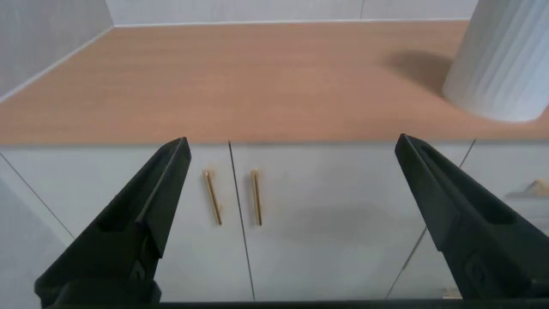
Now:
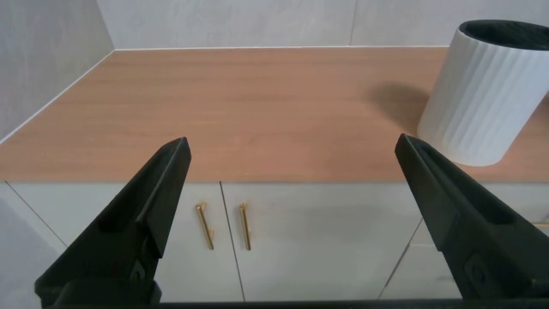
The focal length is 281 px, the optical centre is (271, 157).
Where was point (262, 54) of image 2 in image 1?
[269, 28]
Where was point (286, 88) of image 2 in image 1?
[297, 56]
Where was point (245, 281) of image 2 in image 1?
[254, 265]
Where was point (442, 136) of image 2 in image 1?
[473, 92]
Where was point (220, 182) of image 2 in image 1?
[230, 143]
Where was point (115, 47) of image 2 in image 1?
[114, 23]
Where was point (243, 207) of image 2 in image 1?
[254, 175]
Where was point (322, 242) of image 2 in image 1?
[338, 217]
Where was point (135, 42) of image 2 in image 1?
[136, 18]
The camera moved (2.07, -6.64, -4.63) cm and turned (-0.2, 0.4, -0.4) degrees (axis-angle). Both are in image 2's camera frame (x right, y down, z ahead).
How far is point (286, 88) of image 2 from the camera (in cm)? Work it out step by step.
Match in image 1: (297, 56)
Lens distortion: small
Corrected for the turn = (297, 56) rotated by (0.2, -0.4, 0.4) degrees = (296, 55)
Parallax in y = 55 - 88 = -33 px
Pixels from centre = 55 - 157 = -102 px
Depth = (focal length · move down - pixels from centre · move ahead) / parallax = (281 · (-6.64) - (-102) · (-4.63)) / (-33) = (-1865.84 - 472.26) / (-33) = -2338.1 / (-33) = 70.9 cm
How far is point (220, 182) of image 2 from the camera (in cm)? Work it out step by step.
Match in image 1: (230, 143)
Lens distortion: small
Corrected for the turn = (230, 143) rotated by (0.2, -0.4, 0.4) degrees = (228, 142)
Parallax in y = 142 - 182 = -40 px
Pixels from centre = 142 - 157 = -15 px
Depth = (focal length · move down - pixels from centre · move ahead) / parallax = (281 · (-6.64) - (-15) · (-4.63)) / (-40) = (-1865.84 - 69.45) / (-40) = -1935.29 / (-40) = 48.4 cm
